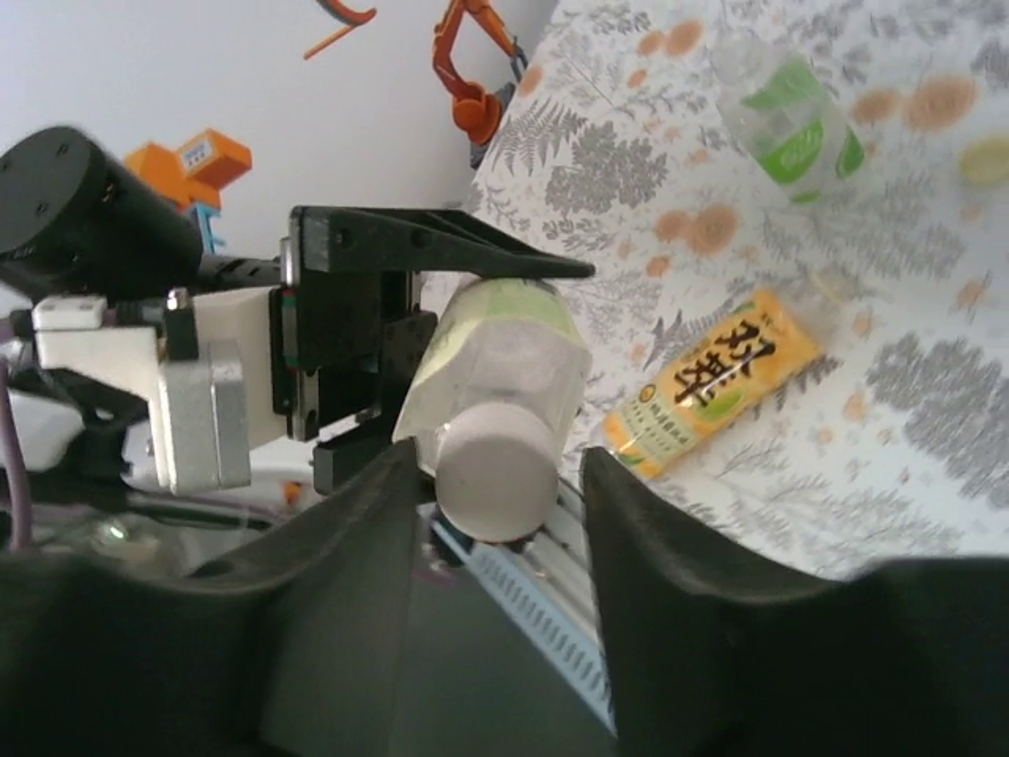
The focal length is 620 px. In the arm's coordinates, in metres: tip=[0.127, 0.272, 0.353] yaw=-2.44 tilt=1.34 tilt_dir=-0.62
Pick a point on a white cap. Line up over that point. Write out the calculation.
White cap: at (492, 470)
Going straight down, the gripper lands at: (500, 455)
Error right in the image ~ 0.003 m
Error up in the image ~ -0.005 m
Image right, in the arm's axes = (cos(yaw), sin(yaw)) = (cos(-2.44), sin(-2.44)) = (-0.764, -0.645)
Image up, in the arm's axes = (-sin(yaw), cos(yaw)) = (0.645, -0.764)
Move = error right * image right + error up * image up = 0.003 * (-0.764, -0.645) + (-0.005) * (0.645, -0.764) = (-0.006, 0.002) m
New position = tip + move = (0.127, 0.272) + (-0.006, 0.002) = (0.121, 0.274) m
Length of the move = sqrt((-0.006)**2 + 0.002**2) = 0.006 m
Lined up already (within 0.02 m)? 0.006 < 0.02, so yes
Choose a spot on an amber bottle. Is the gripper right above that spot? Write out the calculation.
Amber bottle: at (718, 384)
Going straight down, the gripper lands at: (500, 455)
Error right in the image ~ -0.078 m, after correcting for the viewing angle (in raw pixels, the point is right of the landing spot)
Error up in the image ~ 0.113 m
Image right, in the arm's axes = (cos(yaw), sin(yaw)) = (cos(-2.44), sin(-2.44)) = (-0.764, -0.645)
Image up, in the arm's axes = (-sin(yaw), cos(yaw)) = (0.645, -0.764)
Move = error right * image right + error up * image up = -0.078 * (-0.764, -0.645) + 0.113 * (0.645, -0.764) = (0.132, -0.036) m
New position = tip + move = (0.127, 0.272) + (0.132, -0.036) = (0.259, 0.236) m
Length of the move = sqrt(0.132**2 + (-0.036)**2) = 0.137 m
Lined up (within 0.02 m)? 0.137 >= 0.02, so no
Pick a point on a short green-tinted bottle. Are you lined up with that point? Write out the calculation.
Short green-tinted bottle: at (789, 128)
Going straight down, the gripper lands at: (500, 455)
Error right in the image ~ 0.011 m
Error up in the image ~ 0.249 m
Image right, in the arm's axes = (cos(yaw), sin(yaw)) = (cos(-2.44), sin(-2.44)) = (-0.764, -0.645)
Image up, in the arm's axes = (-sin(yaw), cos(yaw)) = (0.645, -0.764)
Move = error right * image right + error up * image up = 0.011 * (-0.764, -0.645) + 0.249 * (0.645, -0.764) = (0.152, -0.197) m
New position = tip + move = (0.127, 0.272) + (0.152, -0.197) = (0.279, 0.075) m
Length of the move = sqrt(0.152**2 + (-0.197)**2) = 0.249 m
Lined up (within 0.02 m)? 0.249 >= 0.02, so no
